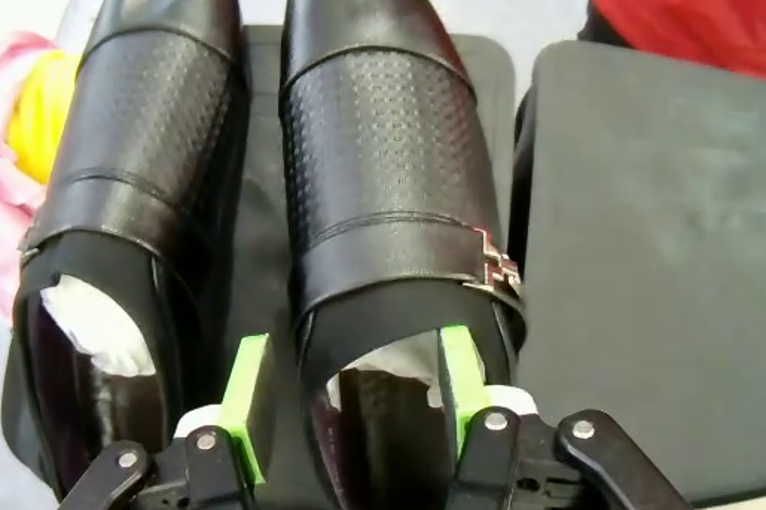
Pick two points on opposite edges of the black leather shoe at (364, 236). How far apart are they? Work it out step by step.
Real size ~ 7.3 cm
Edge pixels: (292, 243), (499, 224)
Apparent size = sqrt((499 - 292)**2 + (243 - 224)**2) = 208 px
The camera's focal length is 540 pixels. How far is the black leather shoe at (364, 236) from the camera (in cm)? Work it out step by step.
Depth = focal length * real size / apparent size = 540 * 7.3 / 208 = 19.0 cm
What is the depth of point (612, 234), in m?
0.246
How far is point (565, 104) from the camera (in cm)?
24.5
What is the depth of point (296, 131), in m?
0.204
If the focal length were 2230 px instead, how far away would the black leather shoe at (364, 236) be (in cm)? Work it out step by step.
Depth = focal length * real size / apparent size = 2230 * 7.3 / 208 = 78.3 cm
